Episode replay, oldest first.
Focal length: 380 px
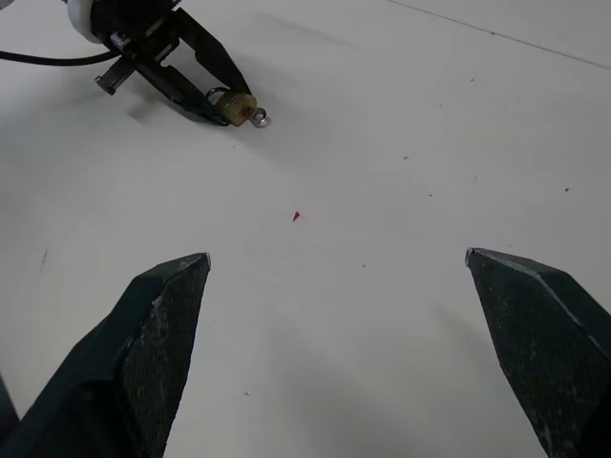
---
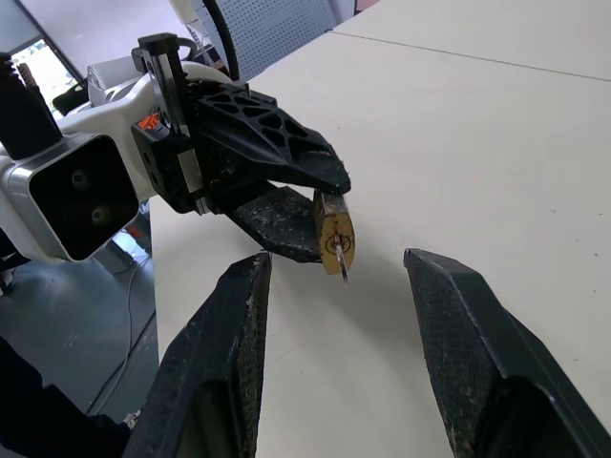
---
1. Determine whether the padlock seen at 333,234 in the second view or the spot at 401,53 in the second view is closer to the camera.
the padlock seen at 333,234 in the second view
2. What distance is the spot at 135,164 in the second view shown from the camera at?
16.8 cm
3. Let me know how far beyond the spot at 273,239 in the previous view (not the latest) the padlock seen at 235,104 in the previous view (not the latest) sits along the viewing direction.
6.0 cm
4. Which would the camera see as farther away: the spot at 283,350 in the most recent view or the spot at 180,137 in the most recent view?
the spot at 283,350 in the most recent view
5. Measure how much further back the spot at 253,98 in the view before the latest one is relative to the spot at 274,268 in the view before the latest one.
7.4 cm
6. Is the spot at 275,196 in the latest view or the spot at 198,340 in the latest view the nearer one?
the spot at 198,340 in the latest view
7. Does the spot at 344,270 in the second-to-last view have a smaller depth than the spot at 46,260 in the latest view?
no
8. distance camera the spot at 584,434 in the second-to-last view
6.0 cm
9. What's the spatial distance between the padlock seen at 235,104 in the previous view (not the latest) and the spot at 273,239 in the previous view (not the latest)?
11.5 cm
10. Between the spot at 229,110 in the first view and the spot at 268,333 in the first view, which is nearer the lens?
the spot at 268,333 in the first view
